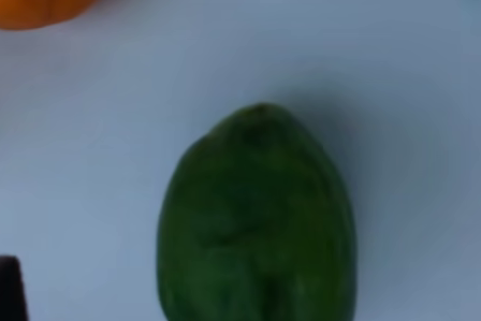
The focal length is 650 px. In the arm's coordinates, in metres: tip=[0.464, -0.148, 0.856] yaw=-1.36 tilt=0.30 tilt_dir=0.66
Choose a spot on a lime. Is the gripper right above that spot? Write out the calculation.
Lime: pixel (257, 238)
Going straight down, the gripper lands at: (288, 194)
Error right in the image ≈ -0.008 m
Error up in the image ≈ -0.012 m
Image right, in the arm's axes = (cos(yaw), sin(yaw)) = (cos(-1.36), sin(-1.36)) = (0.209, -0.978)
Image up, in the arm's axes = (-sin(yaw), cos(yaw)) = (0.978, 0.209)
Move = error right · image right + error up · image up = -0.008 · (0.209, -0.978) + (-0.012) · (0.978, 0.209) = (-0.013, 0.005) m
Goal = tip + move = (0.464, -0.148) + (-0.013, 0.005) = (0.451, -0.143) m
Length of the move = √((-0.013)² + 0.005²) = 0.014 m
Lined up (within 0.02 m)? 0.014 < 0.02, so yes
